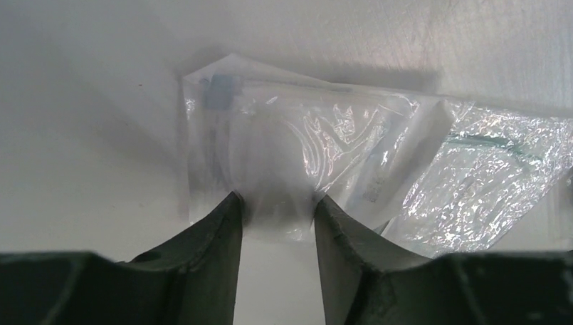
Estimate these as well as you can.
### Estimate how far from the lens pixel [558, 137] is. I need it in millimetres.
It's 156 mm away.

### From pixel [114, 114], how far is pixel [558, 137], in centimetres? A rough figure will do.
Best guess: 21 cm.

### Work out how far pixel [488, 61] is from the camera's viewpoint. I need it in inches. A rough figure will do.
5 in from the camera.

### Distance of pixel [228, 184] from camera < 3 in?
no

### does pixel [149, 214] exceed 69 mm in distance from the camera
yes

